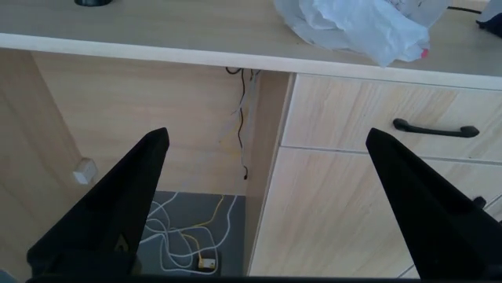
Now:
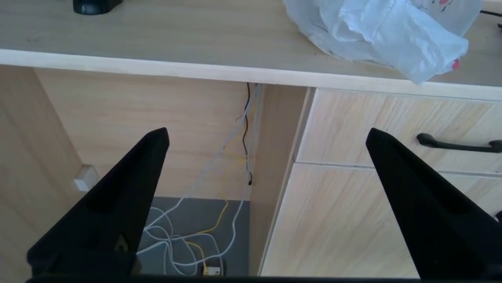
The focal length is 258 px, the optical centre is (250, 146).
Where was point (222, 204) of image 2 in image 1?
[217, 199]
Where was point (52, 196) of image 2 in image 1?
[52, 186]
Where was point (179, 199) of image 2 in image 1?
[174, 193]
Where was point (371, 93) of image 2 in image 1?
[348, 79]
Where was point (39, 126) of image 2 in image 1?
[40, 117]
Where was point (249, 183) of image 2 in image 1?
[245, 178]
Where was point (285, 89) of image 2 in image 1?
[274, 79]
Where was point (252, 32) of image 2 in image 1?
[240, 23]
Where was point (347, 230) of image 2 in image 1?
[333, 216]
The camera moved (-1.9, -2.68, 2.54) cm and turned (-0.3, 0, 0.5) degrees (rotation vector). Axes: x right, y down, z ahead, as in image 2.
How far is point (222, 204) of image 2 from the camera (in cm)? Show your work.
Same point in image 1: (217, 199)
Lens distortion: small
With the camera's turn undone = (217, 199) rotated by (0.3, 0, -0.5) degrees = (217, 198)
Disparity in y = 198 - 204 = -6 px, too small to triangulate
Depth: about 118.1 cm
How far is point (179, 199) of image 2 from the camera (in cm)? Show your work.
Same point in image 1: (174, 193)
Lens distortion: small
With the camera's turn undone = (174, 193) rotated by (0.3, 0, -0.5) degrees = (174, 192)
Disparity in y = 192 - 199 = -7 px, too small to triangulate
Depth: about 119.4 cm
